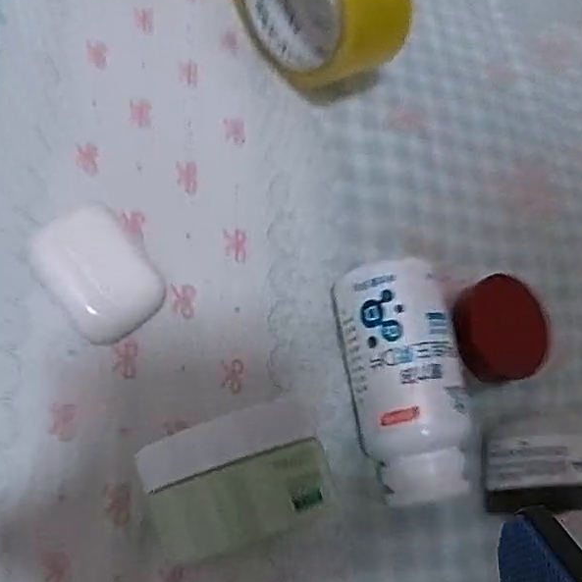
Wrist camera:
To wedge a folded napkin into the gap between the red lid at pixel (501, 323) and the white bottle at pixel (392, 314), which side of the white bottle at pixel (392, 314) should it go against, from the camera's view: left or right?

right

Does dragging the red lid rightward take it away from the middle of the image?

yes

If someone accidentally deleted half the image and the white bottle at pixel (392, 314) survived, which half went, left or right?

left

